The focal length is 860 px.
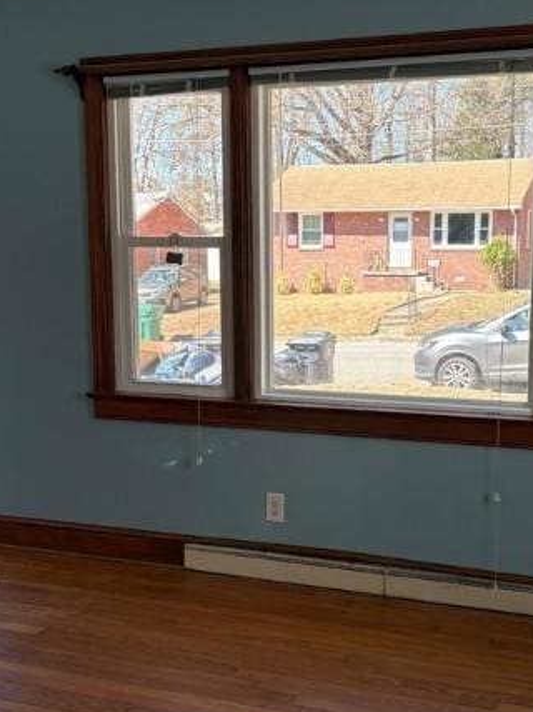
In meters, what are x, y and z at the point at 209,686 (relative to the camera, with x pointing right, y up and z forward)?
(-0.18, -1.04, 2.70)

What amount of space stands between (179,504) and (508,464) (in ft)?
4.73

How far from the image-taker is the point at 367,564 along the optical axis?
342cm

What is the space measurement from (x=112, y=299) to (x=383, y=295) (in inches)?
47.9

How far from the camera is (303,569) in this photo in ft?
11.5

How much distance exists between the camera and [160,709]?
101 inches

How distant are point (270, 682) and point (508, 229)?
1799mm

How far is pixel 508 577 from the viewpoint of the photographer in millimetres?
3209

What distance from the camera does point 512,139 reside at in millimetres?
3105

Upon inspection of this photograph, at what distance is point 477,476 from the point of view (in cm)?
324

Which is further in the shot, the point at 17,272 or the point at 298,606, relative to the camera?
the point at 17,272

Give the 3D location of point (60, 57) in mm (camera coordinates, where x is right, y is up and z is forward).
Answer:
(-861, 1256, 3784)

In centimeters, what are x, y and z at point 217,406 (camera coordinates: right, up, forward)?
(-20, -21, 365)

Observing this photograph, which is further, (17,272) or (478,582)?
(17,272)

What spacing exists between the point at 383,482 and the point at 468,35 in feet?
5.56

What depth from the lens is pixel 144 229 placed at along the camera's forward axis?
377cm

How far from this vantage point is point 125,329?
12.7ft

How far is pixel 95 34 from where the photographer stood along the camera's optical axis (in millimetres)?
3705

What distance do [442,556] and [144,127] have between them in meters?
2.15

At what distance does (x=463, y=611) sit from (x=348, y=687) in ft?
2.44

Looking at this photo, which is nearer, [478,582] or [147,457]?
[478,582]
